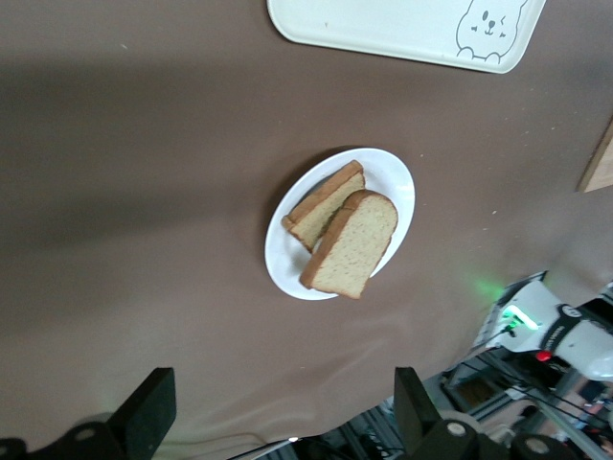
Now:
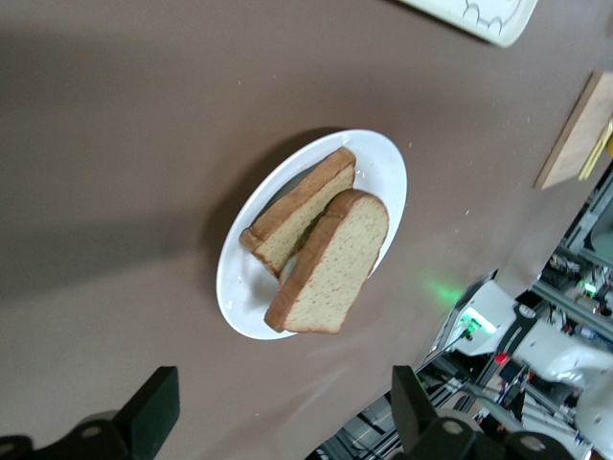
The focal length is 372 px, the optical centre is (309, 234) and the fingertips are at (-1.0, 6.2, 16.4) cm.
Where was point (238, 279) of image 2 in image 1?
[281, 251]
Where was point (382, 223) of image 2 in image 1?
[391, 216]
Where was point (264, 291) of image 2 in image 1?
[302, 263]
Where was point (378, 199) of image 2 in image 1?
[386, 197]
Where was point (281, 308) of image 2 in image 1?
[309, 272]
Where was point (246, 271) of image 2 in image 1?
[288, 247]
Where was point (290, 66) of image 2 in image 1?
[316, 108]
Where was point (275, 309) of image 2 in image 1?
[306, 272]
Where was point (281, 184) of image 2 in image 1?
[309, 186]
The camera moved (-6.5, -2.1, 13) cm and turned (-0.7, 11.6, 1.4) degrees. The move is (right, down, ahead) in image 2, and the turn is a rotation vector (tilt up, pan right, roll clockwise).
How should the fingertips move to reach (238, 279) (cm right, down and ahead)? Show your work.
In image 1: (281, 251)
Lens distortion: small
Corrected for the turn = (281, 251) rotated by (0.7, -11.6, -1.4) degrees = (203, 249)
Shift in x = 203 - 238 = -35 px
Pixels from centre = 203 - 309 = -106 px
Depth = (focal length · move right - pixels from centre · move ahead) / shift = (372 · (-6.5) - (-106) · 13) / (-35) = (-2418 - (-1378)) / (-35) = -1040 / (-35) = 29.7 cm
Right of the camera = (x - centre x) · depth / focal length = (238 - 309) · 29.7 / 372 = -5.7 cm
Down from the camera = (y - centre y) · depth / focal length = (279 - 234) · 29.7 / 372 = 3.6 cm
From the fingertips = (right, down, depth) - fingertips = (-5.7, 3.6, 29.7) - (-1.0, 6.2, 16.4) = (-4.7, -2.6, 13.3) cm
Is that point where the fingertips would close? no
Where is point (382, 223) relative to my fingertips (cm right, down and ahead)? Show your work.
In image 1: (391, 216)
Lens distortion: small
Corrected for the turn = (391, 216) rotated by (0.7, -11.6, -1.4) degrees = (314, 211)
Shift in x = 314 - 382 = -68 px
Pixels from centre = 314 - 309 = 5 px
Depth = (focal length · move right - pixels from centre · move ahead) / shift = (372 · (-6.5) - 5 · 13) / (-68) = (-2418 - 65) / (-68) = -2483 / (-68) = 36.5 cm
Right of the camera = (x - centre x) · depth / focal length = (382 - 309) · 36.5 / 372 = 7.2 cm
Down from the camera = (y - centre y) · depth / focal length = (223 - 234) · 36.5 / 372 = -1.1 cm
From the fingertips = (right, down, depth) - fingertips = (7.2, -1.1, 36.5) - (-1.0, 6.2, 16.4) = (8.2, -7.3, 20.1) cm
Is that point where the fingertips would close? no
